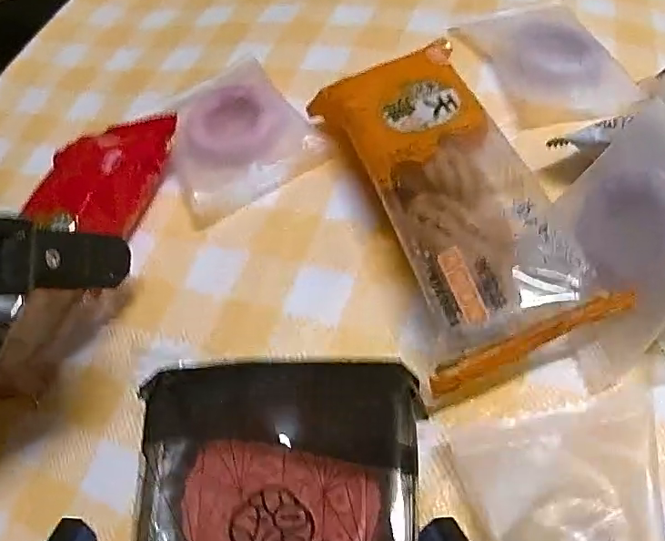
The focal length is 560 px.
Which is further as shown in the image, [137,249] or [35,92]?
[35,92]

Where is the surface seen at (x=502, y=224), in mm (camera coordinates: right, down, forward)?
(45, -13, 146)

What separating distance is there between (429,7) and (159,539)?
0.823ft

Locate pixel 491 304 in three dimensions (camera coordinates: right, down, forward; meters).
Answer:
(0.041, 0.008, 0.140)

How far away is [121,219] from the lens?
0.195 metres

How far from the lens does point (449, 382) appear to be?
0.465 ft

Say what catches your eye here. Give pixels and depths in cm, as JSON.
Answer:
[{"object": "dark cake pack", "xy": [280, 511], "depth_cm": 11.3}]

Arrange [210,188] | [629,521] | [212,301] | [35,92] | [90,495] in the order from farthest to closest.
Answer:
[35,92] → [210,188] → [212,301] → [90,495] → [629,521]

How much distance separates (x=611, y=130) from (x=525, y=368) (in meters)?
0.079

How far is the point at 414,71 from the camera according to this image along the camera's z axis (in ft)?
0.615

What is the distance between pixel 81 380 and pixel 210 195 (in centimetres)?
8.3

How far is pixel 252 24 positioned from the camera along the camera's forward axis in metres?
0.272

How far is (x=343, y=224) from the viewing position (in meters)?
0.189

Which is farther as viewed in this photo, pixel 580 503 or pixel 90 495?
pixel 90 495

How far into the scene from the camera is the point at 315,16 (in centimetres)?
26.5

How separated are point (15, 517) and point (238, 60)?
8.58 inches

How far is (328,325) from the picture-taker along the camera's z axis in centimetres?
16.9

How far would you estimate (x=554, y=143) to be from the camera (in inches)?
7.31
